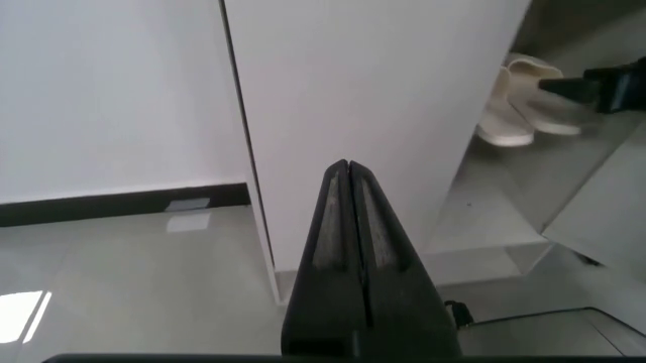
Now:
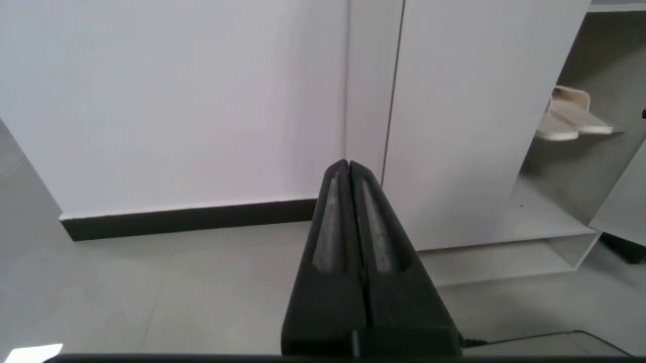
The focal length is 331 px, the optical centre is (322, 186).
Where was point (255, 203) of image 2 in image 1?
[162, 189]
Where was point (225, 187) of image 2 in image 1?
[120, 171]
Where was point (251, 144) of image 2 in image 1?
[138, 124]
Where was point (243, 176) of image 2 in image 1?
[139, 160]
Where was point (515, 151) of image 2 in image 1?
[441, 159]
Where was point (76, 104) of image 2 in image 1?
out of view
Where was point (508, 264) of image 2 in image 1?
[449, 268]
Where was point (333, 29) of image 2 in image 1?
out of view
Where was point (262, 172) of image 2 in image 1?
[162, 156]
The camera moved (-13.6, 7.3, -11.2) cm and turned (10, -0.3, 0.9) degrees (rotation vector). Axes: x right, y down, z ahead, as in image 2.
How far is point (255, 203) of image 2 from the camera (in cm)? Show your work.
Same point in image 1: (162, 189)
Lens distortion: small
Corrected for the turn = (162, 189) rotated by (-10, 0.3, -0.9) degrees = (162, 250)
Disparity in x = 162 - 255 = -93 px
Pixels from centre = 162 - 322 = -160 px
Depth = (focal length * move right - pixels from centre * move ahead) / disparity = (331 * (-13.6) - (-160) * (-11.2)) / (-93) = (-4501.6 - 1792) / (-93) = -6293.6 / (-93) = 67.7 cm
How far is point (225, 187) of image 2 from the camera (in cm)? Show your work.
Same point in image 1: (120, 171)
Lens distortion: small
Corrected for the turn = (120, 171) rotated by (-10, 0.3, -0.9) degrees = (121, 232)
Disparity in x = 121 - 225 = -104 px
Pixels from centre = 121 - 322 = -201 px
Depth = (focal length * move right - pixels from centre * move ahead) / disparity = (331 * (-13.6) - (-201) * (-11.2)) / (-104) = (-4501.6 - 2251.2) / (-104) = -6752.8 / (-104) = 64.9 cm
